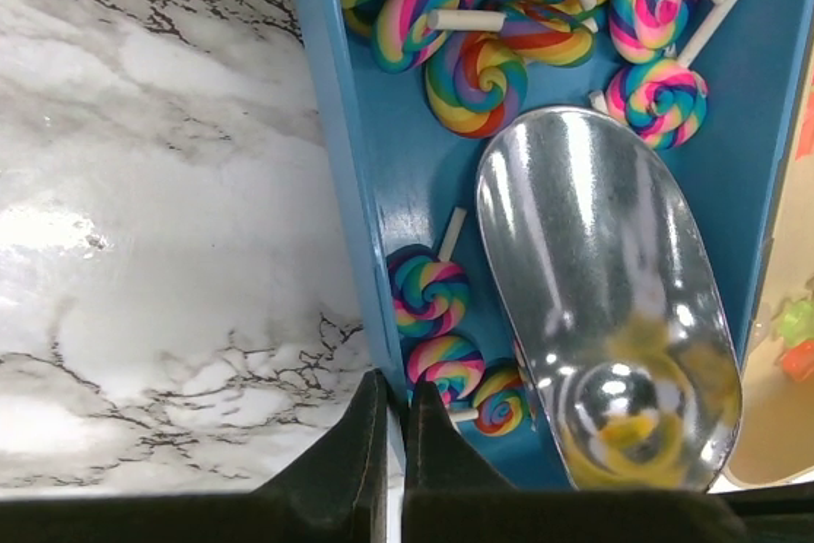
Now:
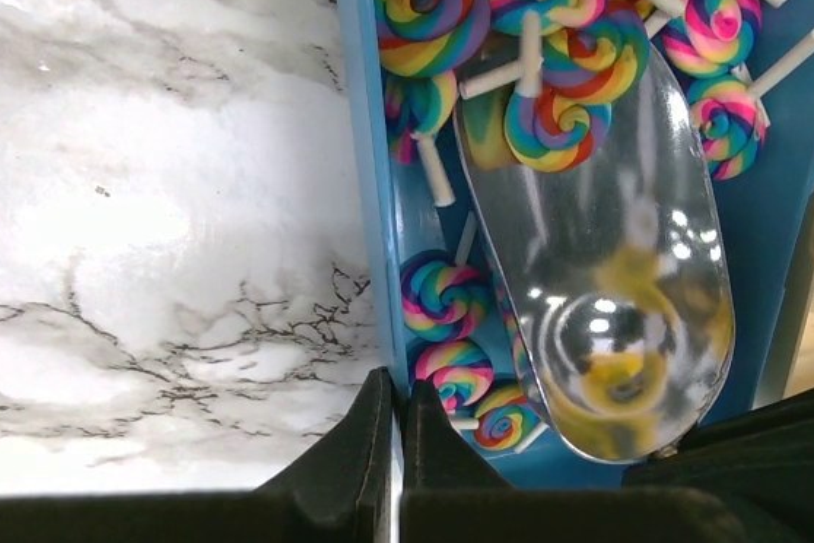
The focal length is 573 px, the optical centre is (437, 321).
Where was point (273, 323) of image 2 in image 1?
[259, 370]
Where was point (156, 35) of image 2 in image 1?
[163, 97]
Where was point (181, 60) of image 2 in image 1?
[186, 121]
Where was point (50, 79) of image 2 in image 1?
[51, 135]
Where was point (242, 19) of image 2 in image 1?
[248, 85]
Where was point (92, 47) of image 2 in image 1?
[97, 106]
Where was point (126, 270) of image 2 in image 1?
[114, 320]
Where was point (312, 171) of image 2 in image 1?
[306, 226]
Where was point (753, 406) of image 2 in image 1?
hidden
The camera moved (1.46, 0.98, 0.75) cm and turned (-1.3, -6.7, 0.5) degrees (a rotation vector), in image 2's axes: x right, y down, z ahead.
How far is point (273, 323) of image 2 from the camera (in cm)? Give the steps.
Match in image 1: (259, 370)
Lens distortion: small
Without the rotation = (259, 370) rotated by (1.3, 6.7, -0.5) degrees = (331, 357)
Shift in x = 331 - 273 = 58 px
Pixels from centre = 331 - 437 = -106 px
Depth = (focal length · move right - pixels from centre · move ahead) / shift = (573 · 1.46 - (-106) · 0.75) / 58 = (836.58 - (-79.5)) / 58 = 916.08 / 58 = 15.8 cm
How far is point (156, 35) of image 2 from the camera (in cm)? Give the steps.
Match in image 1: (163, 97)
Lens distortion: small
Without the rotation = (163, 97) rotated by (1.3, 6.7, -0.5) degrees = (237, 95)
Shift in x = 237 - 156 = 81 px
Pixels from centre = 237 - 437 = -200 px
Depth = (focal length · move right - pixels from centre · move ahead) / shift = (573 · 1.46 - (-200) · 0.75) / 81 = (836.58 - (-150)) / 81 = 986.58 / 81 = 12.2 cm
